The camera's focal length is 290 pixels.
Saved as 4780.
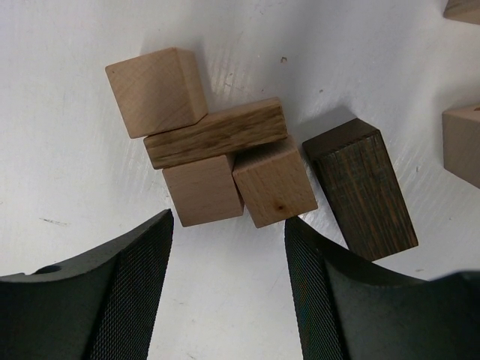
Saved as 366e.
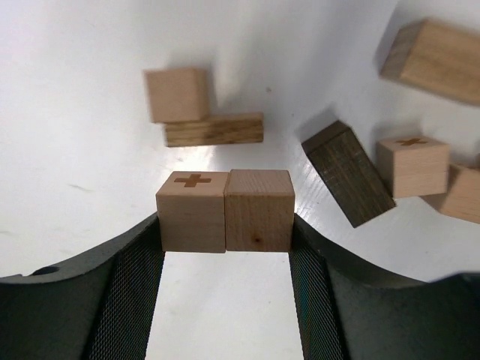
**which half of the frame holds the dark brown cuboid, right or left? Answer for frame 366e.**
right

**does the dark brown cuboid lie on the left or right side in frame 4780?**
right

